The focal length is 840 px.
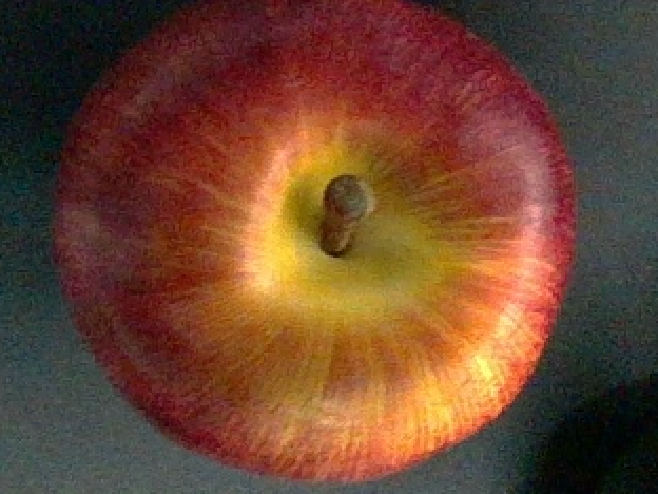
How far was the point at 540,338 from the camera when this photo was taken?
0.117 m

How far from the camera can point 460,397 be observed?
11.2cm

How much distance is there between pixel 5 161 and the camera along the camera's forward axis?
0.167 m

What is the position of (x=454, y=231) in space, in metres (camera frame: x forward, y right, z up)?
(0.113, 0.016, 0.002)

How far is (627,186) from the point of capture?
183 millimetres

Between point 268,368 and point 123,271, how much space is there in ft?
0.075

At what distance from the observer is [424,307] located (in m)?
0.112

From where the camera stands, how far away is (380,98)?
111mm

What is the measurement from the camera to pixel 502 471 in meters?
0.181

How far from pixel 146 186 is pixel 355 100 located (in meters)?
0.030

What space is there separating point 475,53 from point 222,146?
3.9 centimetres

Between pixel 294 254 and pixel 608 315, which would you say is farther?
pixel 608 315

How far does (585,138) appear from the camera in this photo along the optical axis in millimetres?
182

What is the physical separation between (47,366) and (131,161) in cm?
7.7

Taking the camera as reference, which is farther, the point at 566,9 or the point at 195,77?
the point at 566,9

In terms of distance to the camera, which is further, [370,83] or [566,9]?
[566,9]

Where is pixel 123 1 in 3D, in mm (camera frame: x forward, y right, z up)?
(169, -43, 51)

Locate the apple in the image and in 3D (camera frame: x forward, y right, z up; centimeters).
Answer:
[317, 226], at (11.1, -0.2, 0.3)
